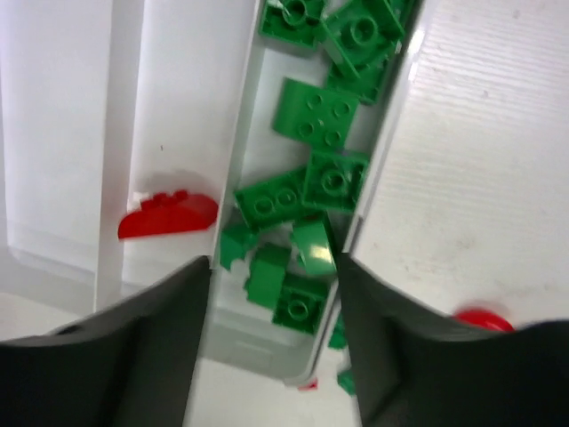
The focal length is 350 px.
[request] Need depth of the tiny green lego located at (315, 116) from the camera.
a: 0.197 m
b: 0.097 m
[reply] a: 0.197 m
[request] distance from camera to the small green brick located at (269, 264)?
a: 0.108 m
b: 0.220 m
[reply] b: 0.220 m
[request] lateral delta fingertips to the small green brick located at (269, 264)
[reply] Left 0.005 m
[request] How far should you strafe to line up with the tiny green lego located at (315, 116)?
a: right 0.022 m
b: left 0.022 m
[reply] a: right 0.022 m
